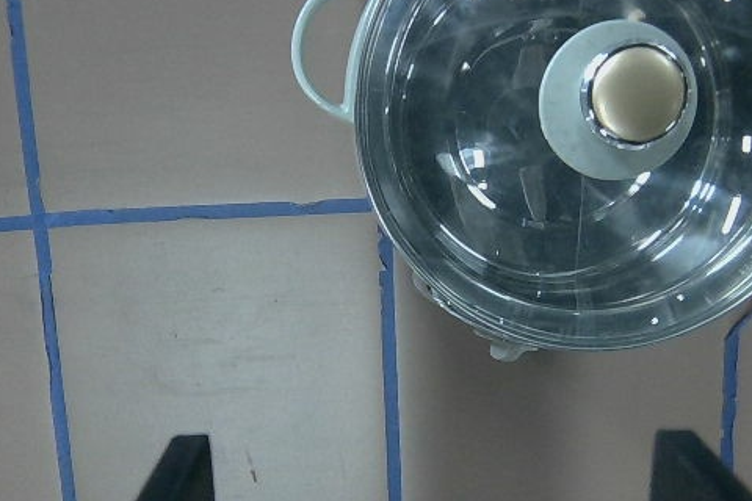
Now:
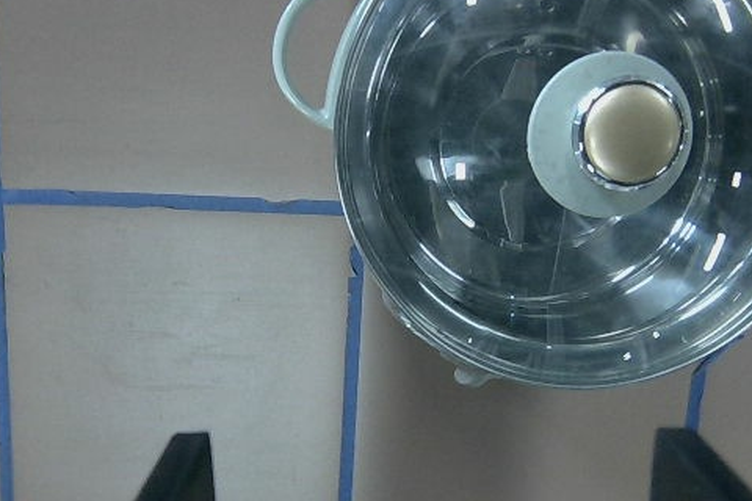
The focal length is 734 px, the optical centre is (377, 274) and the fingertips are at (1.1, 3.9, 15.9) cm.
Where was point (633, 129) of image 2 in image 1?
[639, 89]
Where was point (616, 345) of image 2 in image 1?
[643, 307]
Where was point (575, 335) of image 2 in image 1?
[603, 301]
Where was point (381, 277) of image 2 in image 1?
[410, 257]
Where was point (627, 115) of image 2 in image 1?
[632, 76]
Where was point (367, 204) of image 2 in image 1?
[392, 190]
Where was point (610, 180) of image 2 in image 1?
[621, 140]
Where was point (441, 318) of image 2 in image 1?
[470, 293]
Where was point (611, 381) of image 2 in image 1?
[642, 340]
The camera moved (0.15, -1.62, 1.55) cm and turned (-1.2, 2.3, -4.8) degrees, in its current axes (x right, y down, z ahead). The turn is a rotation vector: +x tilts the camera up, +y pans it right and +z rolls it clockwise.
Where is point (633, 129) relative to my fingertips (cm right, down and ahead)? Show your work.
Same point in image 1: (639, 89)
Lens distortion: small
Corrected for the turn = (639, 89) rotated by (1.2, -2.3, 4.8) degrees = (622, 96)
Disparity in y = 96 - 129 = -33 px
Pixels from centre = 96 - 274 = -178 px
Depth = (focal length * move down - pixels from centre * move ahead) / disparity = (734 * (-1.62) - (-178) * 1.55) / (-33) = (-1189.08 - (-275.9)) / (-33) = -913.18 / (-33) = 27.7 cm
Right of the camera = (x - centre x) * depth / focal length = (633 - 377) * 27.7 / 734 = 9.7 cm
Down from the camera = (y - centre y) * depth / focal length = (129 - 274) * 27.7 / 734 = -5.5 cm
Offset = (right, down, depth) - fingertips = (9.7, -5.5, 27.7) - (1.1, 3.9, 15.9) = (8.6, -9.4, 11.8) cm
Between the fingers? no
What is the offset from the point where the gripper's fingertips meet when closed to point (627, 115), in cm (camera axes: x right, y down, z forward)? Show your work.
Same point in image 1: (632, 76)
Lens distortion: small
Corrected for the turn = (632, 76) rotated by (1.2, -2.3, 4.8) degrees = (617, 83)
Disparity in y = 83 - 115 = -32 px
Pixels from centre = 83 - 274 = -191 px
Depth = (focal length * move down - pixels from centre * move ahead) / disparity = (734 * (-1.62) - (-191) * 1.55) / (-32) = (-1189.08 - (-296.05)) / (-32) = -893.03 / (-32) = 27.9 cm
Right of the camera = (x - centre x) * depth / focal length = (627 - 377) * 27.9 / 734 = 9.5 cm
Down from the camera = (y - centre y) * depth / focal length = (115 - 274) * 27.9 / 734 = -6.0 cm
Offset = (right, down, depth) - fingertips = (9.5, -6.0, 27.9) - (1.1, 3.9, 15.9) = (8.4, -9.9, 12.0) cm
Between the fingers? no
